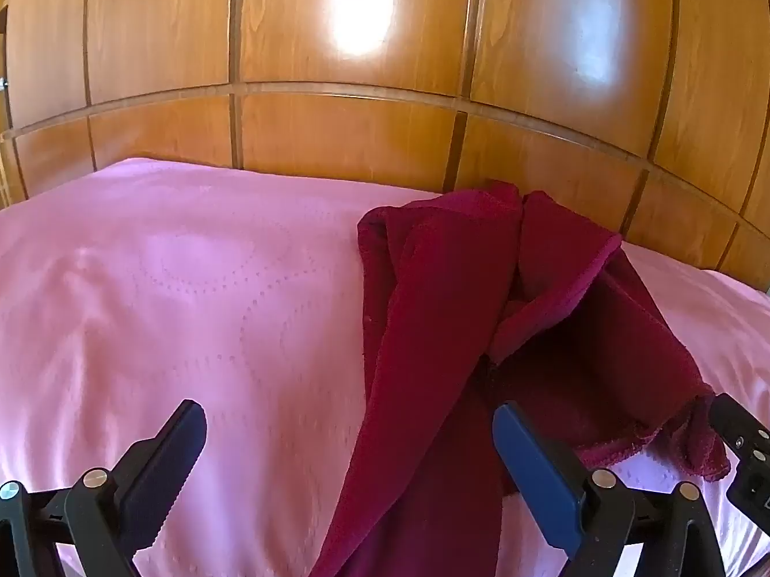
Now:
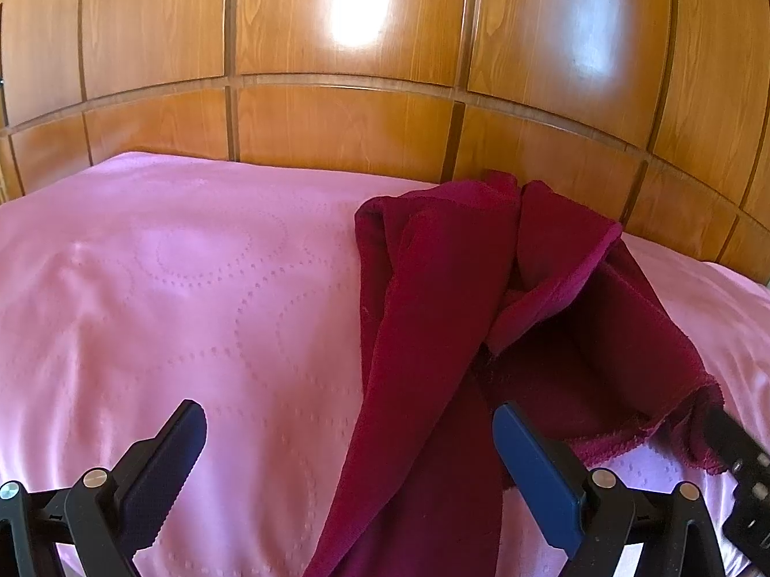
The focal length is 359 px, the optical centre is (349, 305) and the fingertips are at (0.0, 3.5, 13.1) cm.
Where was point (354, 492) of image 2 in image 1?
[357, 498]
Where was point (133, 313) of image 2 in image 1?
[137, 318]
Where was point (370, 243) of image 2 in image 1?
[373, 252]
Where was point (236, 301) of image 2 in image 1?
[240, 309]
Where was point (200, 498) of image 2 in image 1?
[204, 502]
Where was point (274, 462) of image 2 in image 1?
[278, 468]
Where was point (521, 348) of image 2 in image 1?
[522, 357]
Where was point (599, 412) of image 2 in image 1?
[598, 421]
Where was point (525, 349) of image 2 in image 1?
[526, 358]
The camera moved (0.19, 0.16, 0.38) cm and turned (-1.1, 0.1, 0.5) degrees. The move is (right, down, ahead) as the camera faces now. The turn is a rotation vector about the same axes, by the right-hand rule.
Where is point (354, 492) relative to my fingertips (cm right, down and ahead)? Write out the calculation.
In image 1: (357, 498)
Lens distortion: too large to triangulate
Depth ≈ 12.6 cm
Right of the camera ≈ 0.2 cm
Down from the camera ≈ 7.3 cm
Offset = (right, down, depth) − fingertips = (0.2, 7.3, 12.6) − (0.0, 3.5, 13.1) = (0.2, 3.8, -0.5) cm
Between the fingers? no
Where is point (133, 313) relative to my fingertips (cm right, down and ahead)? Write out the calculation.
In image 1: (137, 318)
Lens distortion: too large to triangulate
Depth ≈ 26.4 cm
Right of the camera ≈ -18.3 cm
Down from the camera ≈ 0.7 cm
Offset = (right, down, depth) − fingertips = (-18.3, 0.7, 26.4) − (0.0, 3.5, 13.1) = (-18.3, -2.8, 13.3) cm
Between the fingers? no
